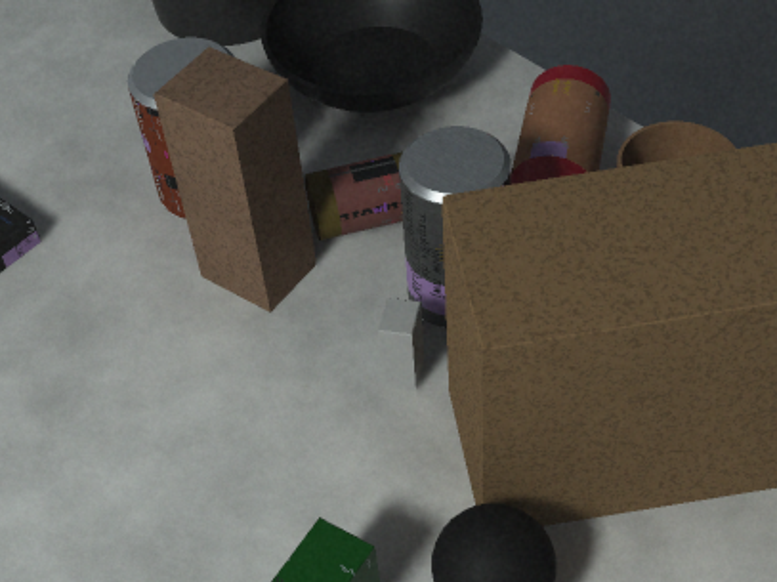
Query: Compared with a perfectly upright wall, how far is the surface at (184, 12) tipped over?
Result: 4°.
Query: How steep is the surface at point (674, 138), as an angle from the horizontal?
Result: 89°.
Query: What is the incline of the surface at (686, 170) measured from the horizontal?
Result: 0°.
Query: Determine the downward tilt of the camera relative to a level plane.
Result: 49°.
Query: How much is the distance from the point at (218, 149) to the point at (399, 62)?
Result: 12 inches.
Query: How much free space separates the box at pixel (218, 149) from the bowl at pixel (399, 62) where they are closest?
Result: 4 inches.
